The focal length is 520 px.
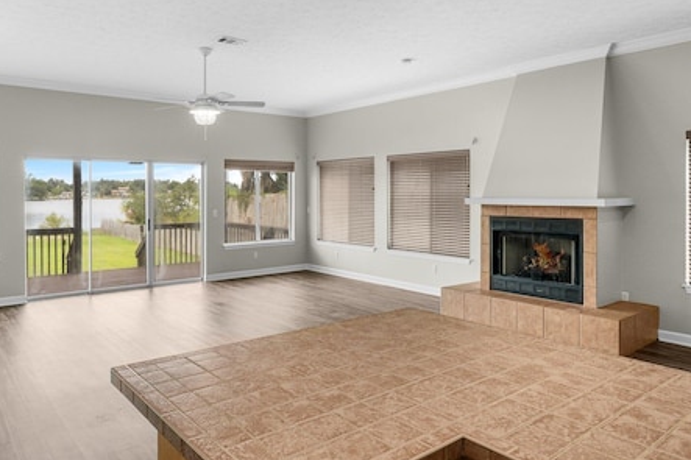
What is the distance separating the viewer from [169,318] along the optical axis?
596cm

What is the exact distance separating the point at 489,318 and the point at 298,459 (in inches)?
193

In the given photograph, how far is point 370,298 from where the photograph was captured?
7.25 m

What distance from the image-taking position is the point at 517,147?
233 inches

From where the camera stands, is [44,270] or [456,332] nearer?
[456,332]

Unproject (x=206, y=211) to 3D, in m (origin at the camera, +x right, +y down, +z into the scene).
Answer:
(-2.31, -0.31, 8.35)

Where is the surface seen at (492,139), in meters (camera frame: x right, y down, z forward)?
(1.83, -1.16, 6.69)

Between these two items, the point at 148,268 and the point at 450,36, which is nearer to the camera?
the point at 450,36

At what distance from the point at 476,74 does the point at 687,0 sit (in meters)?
2.59

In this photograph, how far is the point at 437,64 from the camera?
241 inches

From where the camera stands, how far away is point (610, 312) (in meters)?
5.04

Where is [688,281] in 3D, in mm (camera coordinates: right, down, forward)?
(3202, 467, 5250)

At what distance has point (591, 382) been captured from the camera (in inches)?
63.3

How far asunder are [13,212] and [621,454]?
23.6 feet

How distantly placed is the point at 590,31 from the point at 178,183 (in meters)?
6.00

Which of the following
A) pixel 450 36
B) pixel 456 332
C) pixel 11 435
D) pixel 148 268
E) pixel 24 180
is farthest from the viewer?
pixel 148 268

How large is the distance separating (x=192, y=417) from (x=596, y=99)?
5345mm

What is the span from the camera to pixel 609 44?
5.37 metres

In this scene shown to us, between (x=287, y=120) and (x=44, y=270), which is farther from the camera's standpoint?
(x=287, y=120)

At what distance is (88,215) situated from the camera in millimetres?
7143

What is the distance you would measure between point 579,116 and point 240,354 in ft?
16.0

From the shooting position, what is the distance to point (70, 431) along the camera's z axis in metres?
3.21

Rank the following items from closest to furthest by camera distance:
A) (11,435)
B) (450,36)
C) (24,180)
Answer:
1. (11,435)
2. (450,36)
3. (24,180)
